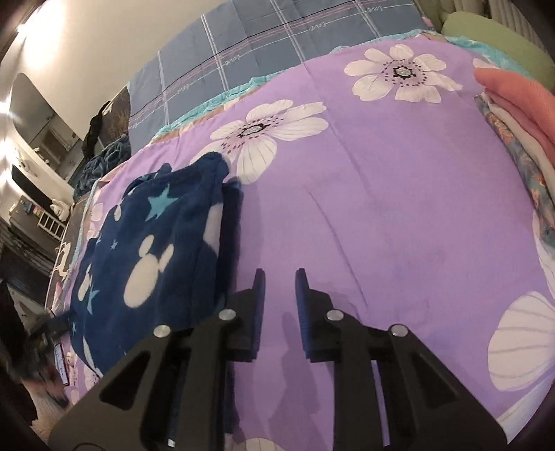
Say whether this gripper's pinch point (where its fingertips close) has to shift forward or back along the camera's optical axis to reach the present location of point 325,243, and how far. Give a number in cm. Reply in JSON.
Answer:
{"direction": "forward", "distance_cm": 2.1}

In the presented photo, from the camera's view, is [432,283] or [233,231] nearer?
[432,283]

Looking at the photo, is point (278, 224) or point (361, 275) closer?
point (361, 275)

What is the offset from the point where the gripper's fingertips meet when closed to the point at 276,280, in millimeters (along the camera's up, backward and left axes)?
(-8, -25, 3)

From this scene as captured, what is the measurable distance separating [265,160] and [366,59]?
0.379 metres

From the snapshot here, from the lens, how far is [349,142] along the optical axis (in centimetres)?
20.8

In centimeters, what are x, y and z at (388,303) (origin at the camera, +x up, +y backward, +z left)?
(-4.9, -10.8, -6.6)

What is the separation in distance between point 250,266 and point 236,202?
7.5cm

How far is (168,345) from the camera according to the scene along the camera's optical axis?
2.46 inches

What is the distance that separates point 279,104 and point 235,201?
0.266 meters

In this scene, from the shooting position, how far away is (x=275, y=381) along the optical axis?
11.3cm

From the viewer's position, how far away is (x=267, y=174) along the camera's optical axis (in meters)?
0.219

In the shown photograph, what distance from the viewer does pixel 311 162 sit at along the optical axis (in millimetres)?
204

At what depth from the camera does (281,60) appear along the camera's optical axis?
0.627 m

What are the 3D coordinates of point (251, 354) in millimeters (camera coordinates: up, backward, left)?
(-49, -67, 10)

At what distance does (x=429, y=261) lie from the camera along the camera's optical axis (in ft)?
0.347

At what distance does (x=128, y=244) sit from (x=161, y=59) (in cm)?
103.7

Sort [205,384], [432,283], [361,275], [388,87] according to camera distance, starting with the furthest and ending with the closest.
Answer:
[388,87] > [361,275] > [432,283] > [205,384]

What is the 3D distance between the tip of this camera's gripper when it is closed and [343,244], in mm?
51

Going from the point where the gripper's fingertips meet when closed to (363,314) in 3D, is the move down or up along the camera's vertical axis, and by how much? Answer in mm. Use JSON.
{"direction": "down", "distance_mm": 20}

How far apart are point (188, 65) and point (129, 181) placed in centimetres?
56.5

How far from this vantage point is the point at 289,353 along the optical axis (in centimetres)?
12.1

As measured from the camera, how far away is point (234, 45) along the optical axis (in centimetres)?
63.0

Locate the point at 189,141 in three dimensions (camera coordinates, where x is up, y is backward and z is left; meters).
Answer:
(0.267, -0.636, 0.296)

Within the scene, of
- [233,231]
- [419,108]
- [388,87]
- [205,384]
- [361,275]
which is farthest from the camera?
[388,87]

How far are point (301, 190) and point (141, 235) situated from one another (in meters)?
0.205
